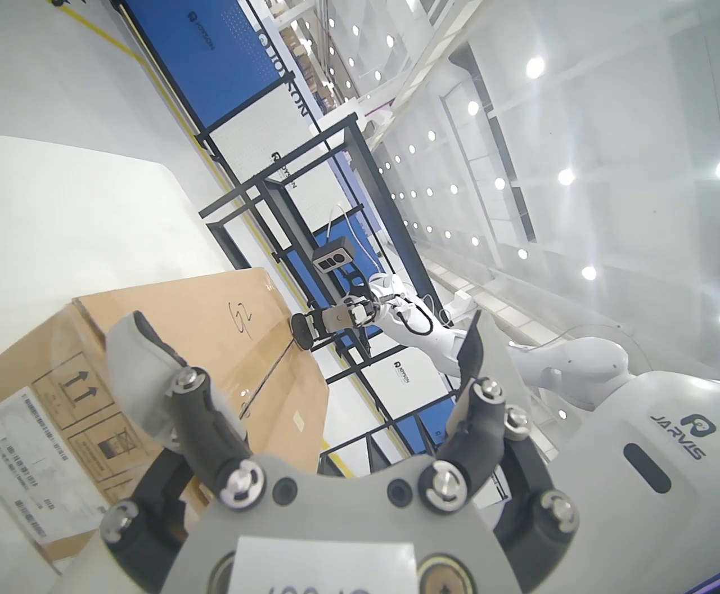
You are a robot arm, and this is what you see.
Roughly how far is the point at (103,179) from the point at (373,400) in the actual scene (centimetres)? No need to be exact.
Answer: 364 centimetres
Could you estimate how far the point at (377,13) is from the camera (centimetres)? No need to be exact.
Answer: 394 centimetres
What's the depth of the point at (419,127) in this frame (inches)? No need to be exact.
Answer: 205 inches
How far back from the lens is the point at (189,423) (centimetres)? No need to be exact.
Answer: 7 centimetres
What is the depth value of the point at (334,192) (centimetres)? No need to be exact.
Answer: 288 centimetres
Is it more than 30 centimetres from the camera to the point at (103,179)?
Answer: yes
